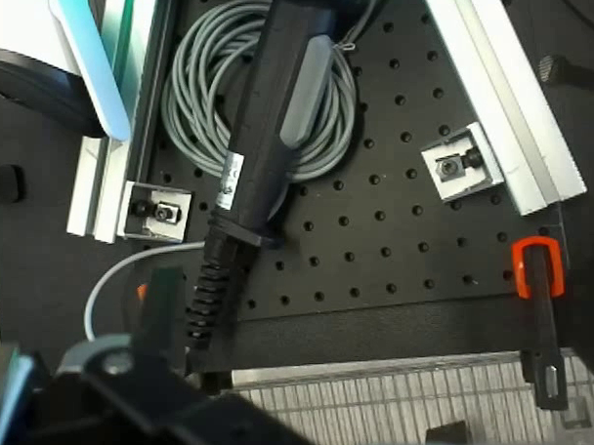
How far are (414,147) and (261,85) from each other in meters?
0.12

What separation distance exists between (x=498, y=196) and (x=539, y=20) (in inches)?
4.73

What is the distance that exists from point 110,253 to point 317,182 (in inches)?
7.07

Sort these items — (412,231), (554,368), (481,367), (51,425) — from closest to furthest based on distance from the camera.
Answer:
(51,425), (554,368), (412,231), (481,367)

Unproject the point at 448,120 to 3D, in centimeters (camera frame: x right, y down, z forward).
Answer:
(10.2, -6.9, 49.2)

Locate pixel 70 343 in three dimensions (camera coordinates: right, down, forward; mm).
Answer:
(-187, 100, 582)

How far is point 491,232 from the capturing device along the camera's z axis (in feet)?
1.60

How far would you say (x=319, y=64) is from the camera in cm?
46.6

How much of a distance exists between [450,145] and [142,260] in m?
0.25

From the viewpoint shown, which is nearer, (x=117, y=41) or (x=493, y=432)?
(x=117, y=41)

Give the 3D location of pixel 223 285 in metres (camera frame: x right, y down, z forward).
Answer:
(-0.051, 0.043, 0.492)

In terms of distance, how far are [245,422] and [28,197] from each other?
0.54 metres

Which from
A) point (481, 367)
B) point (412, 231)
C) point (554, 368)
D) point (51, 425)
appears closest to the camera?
point (51, 425)

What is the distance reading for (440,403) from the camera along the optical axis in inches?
46.49

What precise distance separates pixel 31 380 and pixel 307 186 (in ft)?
1.34

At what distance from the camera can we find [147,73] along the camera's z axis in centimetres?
51.3

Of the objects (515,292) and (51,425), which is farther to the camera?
(515,292)

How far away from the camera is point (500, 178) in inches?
17.56

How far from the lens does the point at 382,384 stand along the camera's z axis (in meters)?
1.21

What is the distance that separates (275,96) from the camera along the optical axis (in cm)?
46.5

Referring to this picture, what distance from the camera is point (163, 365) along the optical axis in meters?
0.11

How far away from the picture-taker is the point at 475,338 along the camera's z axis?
502mm
